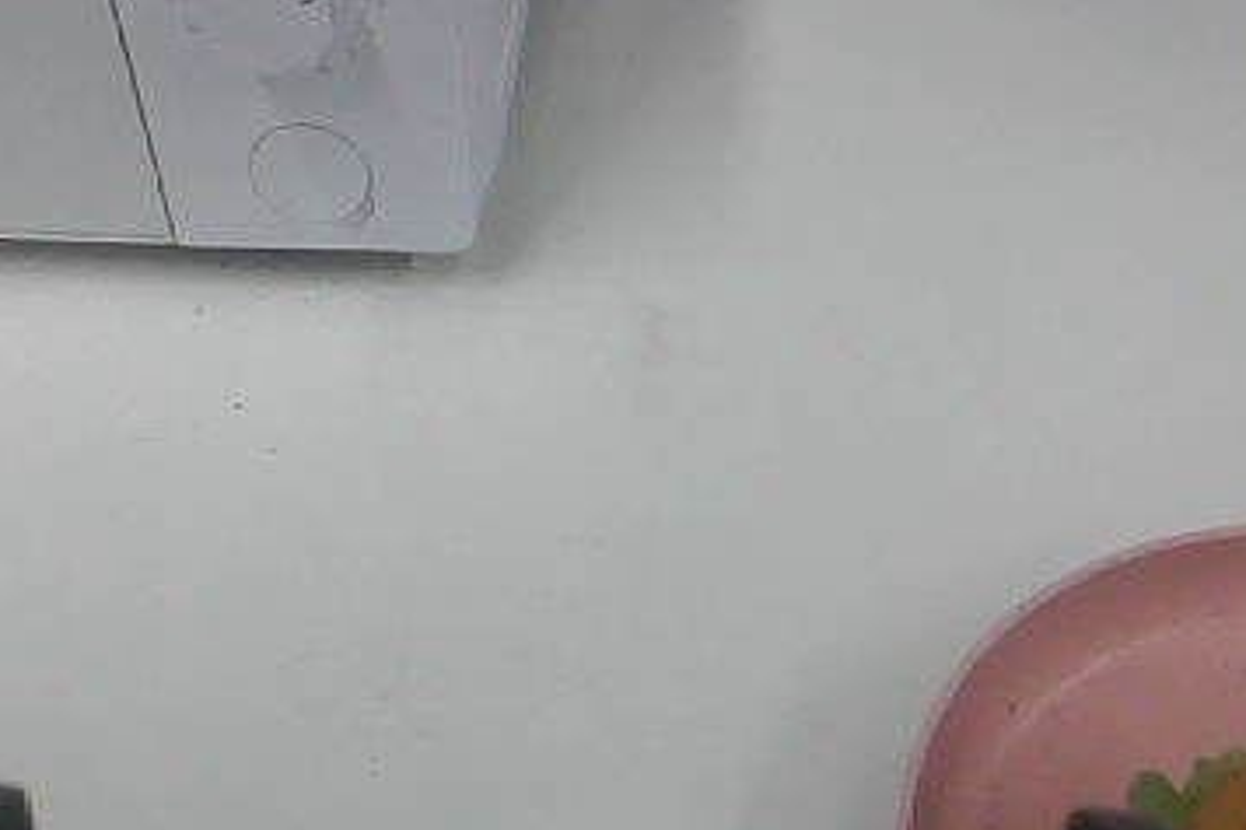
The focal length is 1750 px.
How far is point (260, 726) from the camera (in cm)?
42.4
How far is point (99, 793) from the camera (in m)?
0.415
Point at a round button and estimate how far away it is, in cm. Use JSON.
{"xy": [313, 176], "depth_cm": 50.0}
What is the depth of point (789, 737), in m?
0.413
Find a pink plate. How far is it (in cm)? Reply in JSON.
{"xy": [1191, 649], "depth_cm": 41.6}
